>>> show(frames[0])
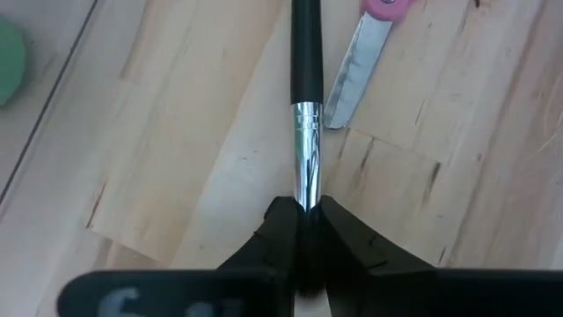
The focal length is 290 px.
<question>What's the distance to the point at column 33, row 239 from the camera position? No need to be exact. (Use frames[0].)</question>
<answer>10 centimeters</answer>
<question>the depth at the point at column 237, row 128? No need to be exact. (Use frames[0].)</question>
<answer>9 centimeters</answer>
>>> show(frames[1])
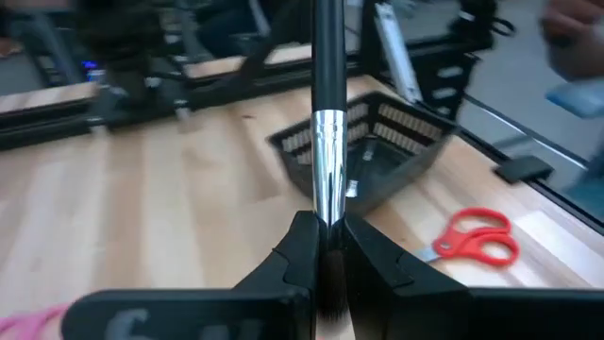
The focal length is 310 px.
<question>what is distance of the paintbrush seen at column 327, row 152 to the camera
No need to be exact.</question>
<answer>9 centimeters</answer>
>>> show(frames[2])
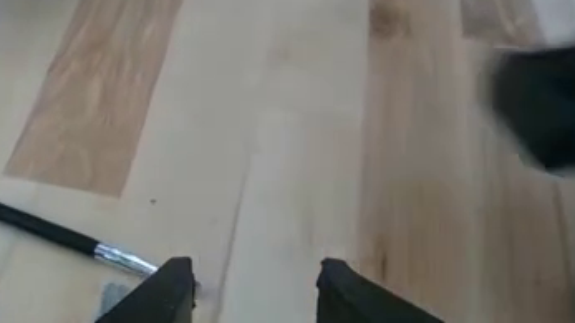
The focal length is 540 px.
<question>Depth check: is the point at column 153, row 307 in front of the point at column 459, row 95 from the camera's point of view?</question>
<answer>Yes</answer>
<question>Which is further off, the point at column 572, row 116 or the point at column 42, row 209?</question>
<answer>The point at column 42, row 209</answer>
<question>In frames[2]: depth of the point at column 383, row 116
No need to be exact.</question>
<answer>23 centimeters</answer>
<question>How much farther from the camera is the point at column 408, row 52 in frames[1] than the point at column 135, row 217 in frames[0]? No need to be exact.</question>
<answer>45 centimeters</answer>
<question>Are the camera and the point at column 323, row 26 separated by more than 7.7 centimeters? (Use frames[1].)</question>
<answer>Yes</answer>
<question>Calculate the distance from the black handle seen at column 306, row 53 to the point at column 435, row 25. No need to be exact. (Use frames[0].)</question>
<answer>4 centimeters</answer>
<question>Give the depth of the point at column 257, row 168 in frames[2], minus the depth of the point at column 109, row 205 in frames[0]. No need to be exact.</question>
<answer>11 centimeters</answer>
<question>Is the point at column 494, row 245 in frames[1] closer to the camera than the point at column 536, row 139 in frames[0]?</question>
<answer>No</answer>
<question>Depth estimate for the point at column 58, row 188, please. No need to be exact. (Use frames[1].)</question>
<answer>32 centimeters</answer>
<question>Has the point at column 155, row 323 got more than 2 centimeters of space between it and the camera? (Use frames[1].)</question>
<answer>Yes</answer>
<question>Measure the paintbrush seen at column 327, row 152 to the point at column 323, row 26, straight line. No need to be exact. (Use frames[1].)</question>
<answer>4 centimeters</answer>
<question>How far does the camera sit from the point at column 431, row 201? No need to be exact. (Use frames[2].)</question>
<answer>21 centimeters</answer>
